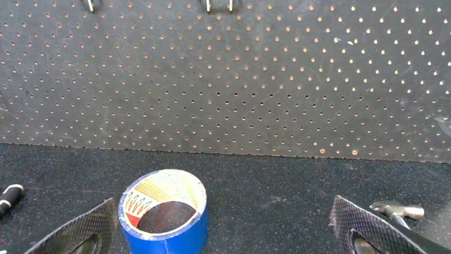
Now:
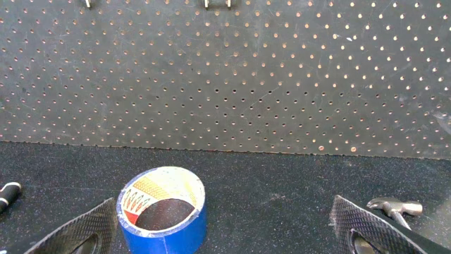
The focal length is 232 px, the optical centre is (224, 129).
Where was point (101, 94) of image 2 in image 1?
[103, 97]
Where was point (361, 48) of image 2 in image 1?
[362, 52]
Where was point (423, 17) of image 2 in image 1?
[423, 21]
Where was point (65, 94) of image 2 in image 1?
[68, 97]
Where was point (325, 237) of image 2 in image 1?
[327, 241]
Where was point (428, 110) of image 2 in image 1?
[430, 113]
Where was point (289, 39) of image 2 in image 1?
[291, 43]
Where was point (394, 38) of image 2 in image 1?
[395, 42]
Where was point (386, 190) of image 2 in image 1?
[388, 193]
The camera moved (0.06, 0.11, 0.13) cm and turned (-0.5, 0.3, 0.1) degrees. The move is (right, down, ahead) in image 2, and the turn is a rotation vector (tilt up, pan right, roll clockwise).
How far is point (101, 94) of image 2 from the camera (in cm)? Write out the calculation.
Same point in image 1: (103, 97)
Lens distortion: small
Corrected for the turn = (103, 97) rotated by (0.5, -0.3, -0.1) degrees = (101, 95)
Parallax in y = 95 - 94 = 1 px, too small to triangulate
Estimated depth ≈ 35.4 cm
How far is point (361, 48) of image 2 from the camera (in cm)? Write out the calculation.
Same point in image 1: (362, 52)
Lens distortion: small
Corrected for the turn = (362, 52) rotated by (0.5, -0.3, -0.1) degrees = (361, 50)
Parallax in y = 50 - 48 = 2 px, too small to triangulate
Estimated depth ≈ 29.6 cm
